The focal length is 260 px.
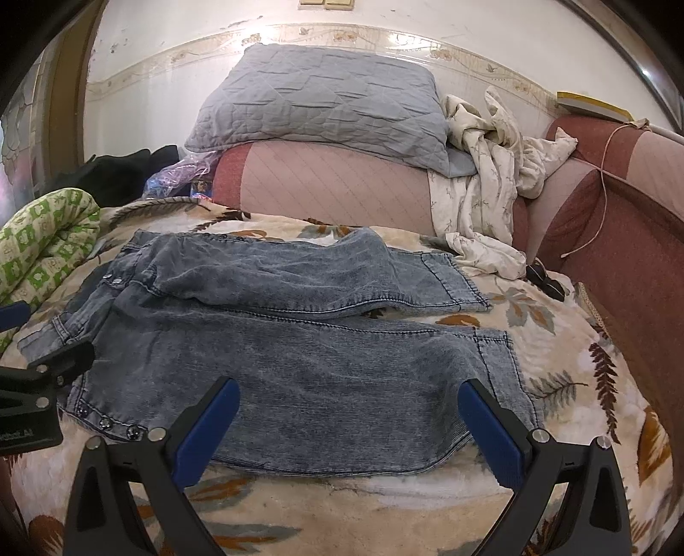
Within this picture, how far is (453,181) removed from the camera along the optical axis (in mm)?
498

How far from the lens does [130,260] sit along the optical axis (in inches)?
11.82

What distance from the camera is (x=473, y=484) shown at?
0.520ft

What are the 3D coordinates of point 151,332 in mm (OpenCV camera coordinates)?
(-212, 35, 229)

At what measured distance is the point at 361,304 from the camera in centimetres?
30.0

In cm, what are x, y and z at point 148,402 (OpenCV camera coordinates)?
(-17.0, 8.8, 16.8)

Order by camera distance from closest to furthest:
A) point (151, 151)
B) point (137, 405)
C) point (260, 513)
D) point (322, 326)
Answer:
point (260, 513), point (137, 405), point (322, 326), point (151, 151)

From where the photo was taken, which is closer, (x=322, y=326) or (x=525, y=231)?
(x=322, y=326)

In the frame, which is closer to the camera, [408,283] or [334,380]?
[334,380]

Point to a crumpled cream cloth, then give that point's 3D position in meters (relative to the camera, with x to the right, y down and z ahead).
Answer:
(487, 184), at (0.307, -0.252, 0.466)

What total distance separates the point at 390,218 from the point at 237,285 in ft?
1.222

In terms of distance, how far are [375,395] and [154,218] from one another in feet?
1.864

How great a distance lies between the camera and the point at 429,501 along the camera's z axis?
149mm

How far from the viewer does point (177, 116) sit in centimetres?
61.5

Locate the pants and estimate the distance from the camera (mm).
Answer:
(321,377), 237 mm

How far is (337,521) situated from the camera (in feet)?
0.442

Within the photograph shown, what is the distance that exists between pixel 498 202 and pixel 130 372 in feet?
2.157

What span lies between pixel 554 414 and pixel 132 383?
45.3 centimetres

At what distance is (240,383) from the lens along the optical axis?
0.216 metres
